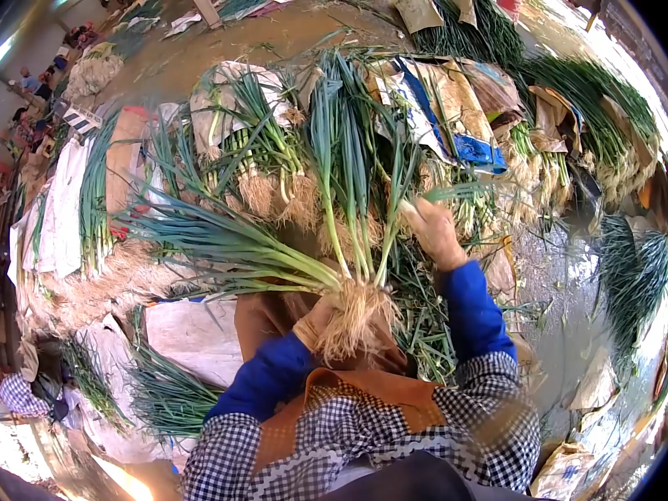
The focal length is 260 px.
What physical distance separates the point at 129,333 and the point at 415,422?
4.475ft

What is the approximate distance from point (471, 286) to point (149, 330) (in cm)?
124.7

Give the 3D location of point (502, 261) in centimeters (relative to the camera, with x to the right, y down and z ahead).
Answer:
(63.5, 4.0, 81.5)

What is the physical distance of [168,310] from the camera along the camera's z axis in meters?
0.937

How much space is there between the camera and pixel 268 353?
0.424 meters

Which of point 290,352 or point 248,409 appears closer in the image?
point 248,409

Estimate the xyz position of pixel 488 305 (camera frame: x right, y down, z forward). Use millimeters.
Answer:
(263, 91, 369)

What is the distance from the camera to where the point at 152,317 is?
0.922 meters

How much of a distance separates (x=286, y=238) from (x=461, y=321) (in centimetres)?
49.7

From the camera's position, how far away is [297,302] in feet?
1.731

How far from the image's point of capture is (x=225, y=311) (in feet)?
2.980

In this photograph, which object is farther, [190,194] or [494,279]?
[494,279]

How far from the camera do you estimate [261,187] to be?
534 millimetres

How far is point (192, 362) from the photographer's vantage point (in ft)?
2.843

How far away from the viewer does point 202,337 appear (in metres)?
0.896

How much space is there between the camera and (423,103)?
2.063ft

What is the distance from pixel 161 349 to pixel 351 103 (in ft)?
3.971

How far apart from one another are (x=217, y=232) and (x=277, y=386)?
40.5 cm

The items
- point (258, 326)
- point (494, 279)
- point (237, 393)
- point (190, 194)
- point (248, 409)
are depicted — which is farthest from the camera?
point (494, 279)

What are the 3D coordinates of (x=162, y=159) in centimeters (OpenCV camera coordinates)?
(-47.3, -26.0, 56.6)

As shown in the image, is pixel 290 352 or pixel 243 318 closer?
pixel 290 352

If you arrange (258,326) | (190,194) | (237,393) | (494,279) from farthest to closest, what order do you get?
(494,279) → (190,194) → (258,326) → (237,393)

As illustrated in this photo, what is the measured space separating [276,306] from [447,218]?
0.401 meters
